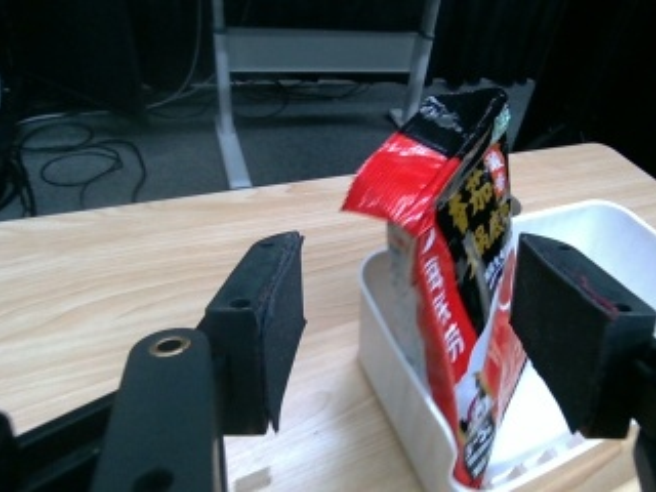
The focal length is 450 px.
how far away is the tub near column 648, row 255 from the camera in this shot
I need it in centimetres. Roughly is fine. Estimated at 32 centimetres.
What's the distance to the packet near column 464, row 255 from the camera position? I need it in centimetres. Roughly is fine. It's about 23 centimetres away.
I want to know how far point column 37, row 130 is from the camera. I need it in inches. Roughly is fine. Roughly 65 inches from the viewpoint.
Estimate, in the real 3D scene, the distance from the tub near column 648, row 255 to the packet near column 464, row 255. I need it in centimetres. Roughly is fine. 19 centimetres
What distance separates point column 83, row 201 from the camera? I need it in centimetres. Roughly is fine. Depth: 139 centimetres.
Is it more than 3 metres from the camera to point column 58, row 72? nope
